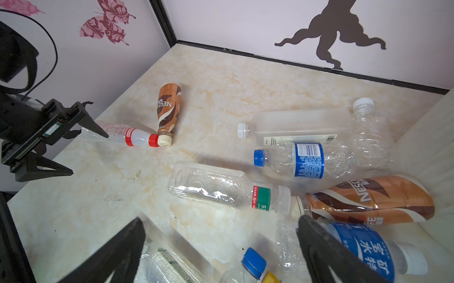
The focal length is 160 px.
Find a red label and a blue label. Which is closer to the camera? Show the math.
Red label: at (131, 129), depth ≈ 40.1 cm
Blue label: at (309, 157), depth ≈ 26.0 cm
Depths: 26.0 < 40.1
Closer: blue label
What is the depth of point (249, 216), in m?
0.28
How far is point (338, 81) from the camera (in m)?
0.40
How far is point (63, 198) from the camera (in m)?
0.39
